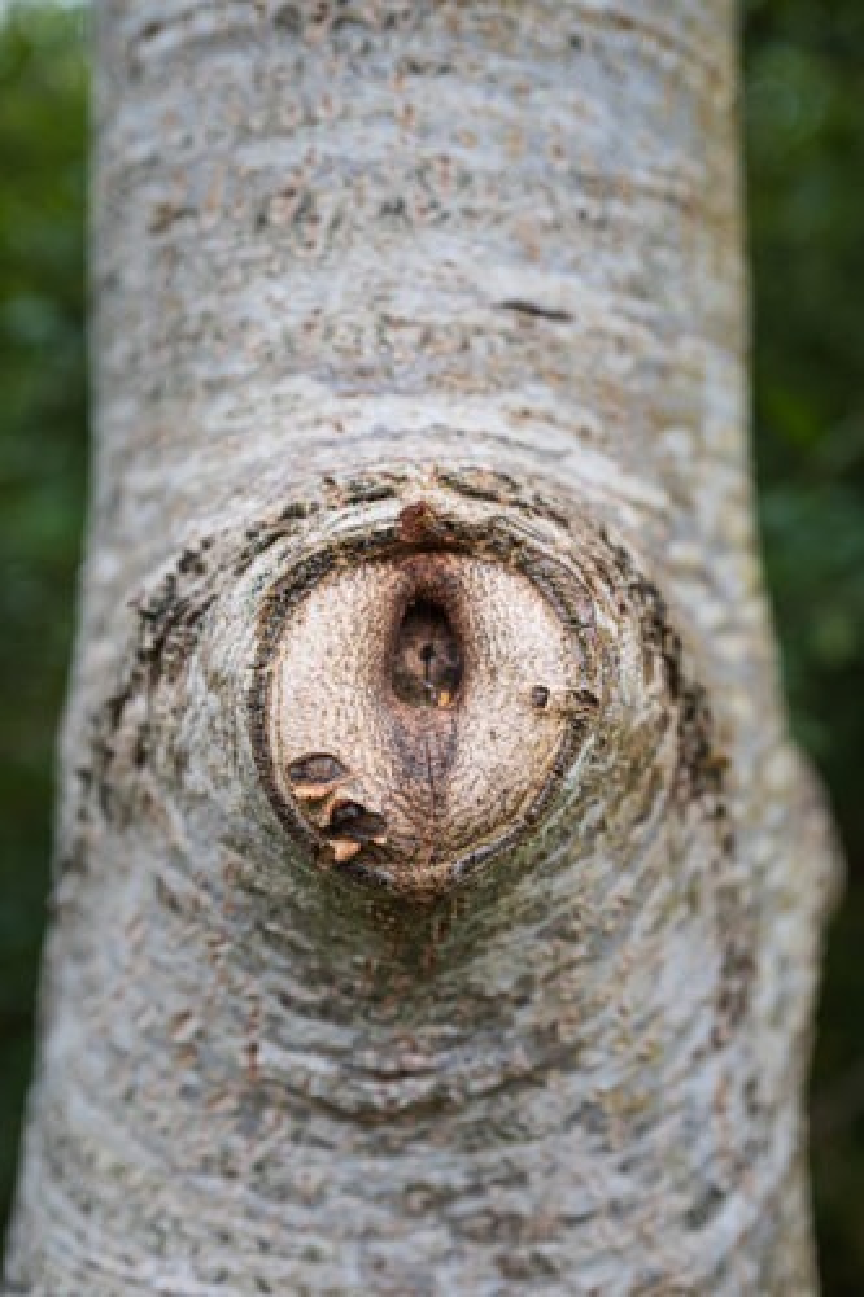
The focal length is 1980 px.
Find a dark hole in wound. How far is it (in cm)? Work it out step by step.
Pixel: (426, 657)
Opposite edges: (424, 600), (426, 706)
Apparent size = √((426 - 424)² + (706 - 600)²) = 106 px
True size ≈ 2.8 cm
Depth = focal length · true size / apparent size = 1980 · 2.8 / 106 = 52.3 cm
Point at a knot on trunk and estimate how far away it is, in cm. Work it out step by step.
Pixel: (419, 696)
Opposite edges: (356, 878), (481, 525)
Apparent size = √((481 - 356)² + (878 - 525)²) = 374 px
True size ≈ 9.3 cm
Depth = focal length · true size / apparent size = 1980 · 9.3 / 374 = 49.2 cm
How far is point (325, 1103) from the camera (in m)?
0.56
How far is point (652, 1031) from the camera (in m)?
0.59
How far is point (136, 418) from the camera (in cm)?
63.6
